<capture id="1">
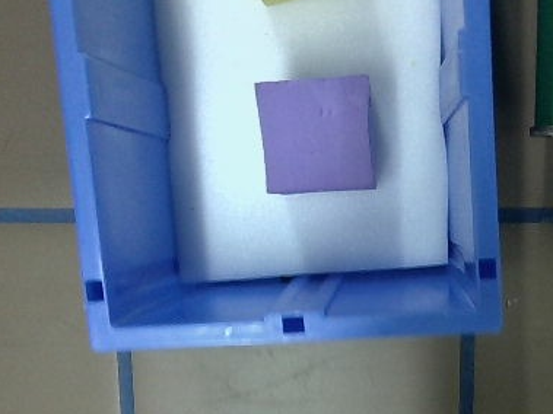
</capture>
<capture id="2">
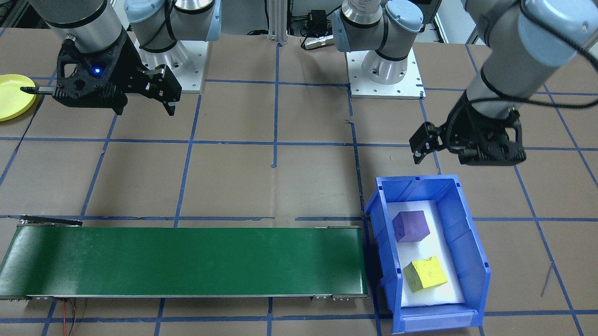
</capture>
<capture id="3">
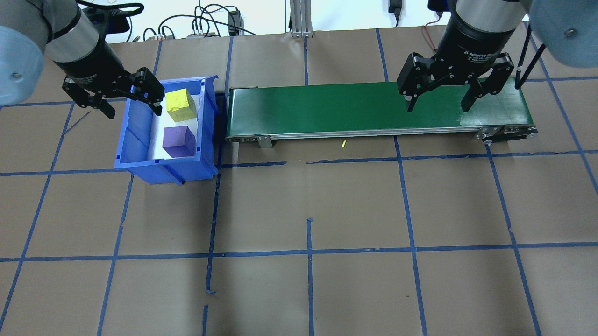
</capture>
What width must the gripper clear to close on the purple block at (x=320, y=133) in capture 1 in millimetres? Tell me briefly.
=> It measures about 51 millimetres.
